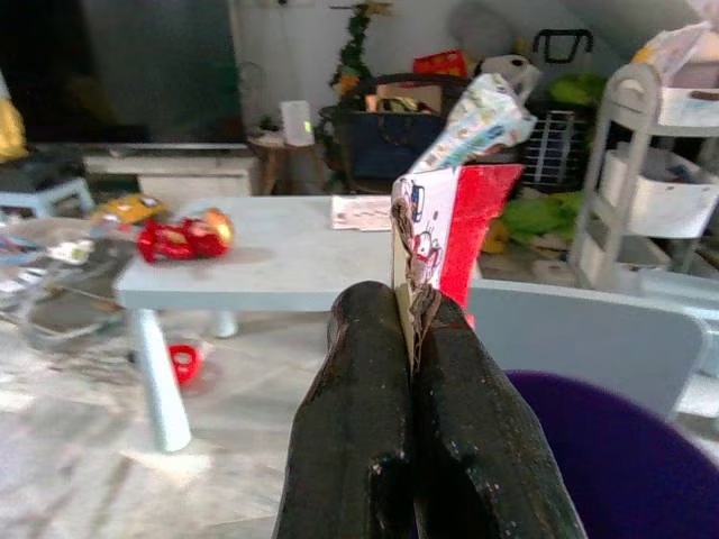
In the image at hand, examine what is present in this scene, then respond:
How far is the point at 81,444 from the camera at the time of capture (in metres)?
1.112

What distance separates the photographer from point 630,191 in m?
1.323

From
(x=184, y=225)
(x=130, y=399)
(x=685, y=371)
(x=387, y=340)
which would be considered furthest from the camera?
(x=130, y=399)

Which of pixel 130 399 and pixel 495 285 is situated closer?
pixel 495 285

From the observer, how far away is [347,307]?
8.2cm

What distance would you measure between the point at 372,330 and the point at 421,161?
4.950ft

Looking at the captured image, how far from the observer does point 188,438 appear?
3.681 ft

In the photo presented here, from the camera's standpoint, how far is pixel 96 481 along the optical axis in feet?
3.386

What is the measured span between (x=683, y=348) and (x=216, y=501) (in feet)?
3.061

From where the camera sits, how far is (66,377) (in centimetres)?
130.4

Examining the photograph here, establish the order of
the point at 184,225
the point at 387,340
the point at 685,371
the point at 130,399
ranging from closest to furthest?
the point at 387,340
the point at 685,371
the point at 184,225
the point at 130,399

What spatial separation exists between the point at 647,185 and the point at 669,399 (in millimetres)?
915

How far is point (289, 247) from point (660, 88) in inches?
41.27

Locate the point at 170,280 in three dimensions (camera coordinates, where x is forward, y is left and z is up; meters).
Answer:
(0.916, 0.388, -0.021)

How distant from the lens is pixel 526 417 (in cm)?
6.1

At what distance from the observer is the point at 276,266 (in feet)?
3.156

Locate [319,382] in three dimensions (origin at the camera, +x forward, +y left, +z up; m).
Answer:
(0.067, 0.006, -0.017)

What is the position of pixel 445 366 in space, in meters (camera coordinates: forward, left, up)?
(0.066, -0.012, -0.014)

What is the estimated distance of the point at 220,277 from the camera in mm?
925

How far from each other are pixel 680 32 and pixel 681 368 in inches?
44.20

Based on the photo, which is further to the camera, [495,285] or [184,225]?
[184,225]

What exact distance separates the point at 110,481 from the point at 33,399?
40.2cm

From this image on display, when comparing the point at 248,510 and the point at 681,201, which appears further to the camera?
the point at 681,201
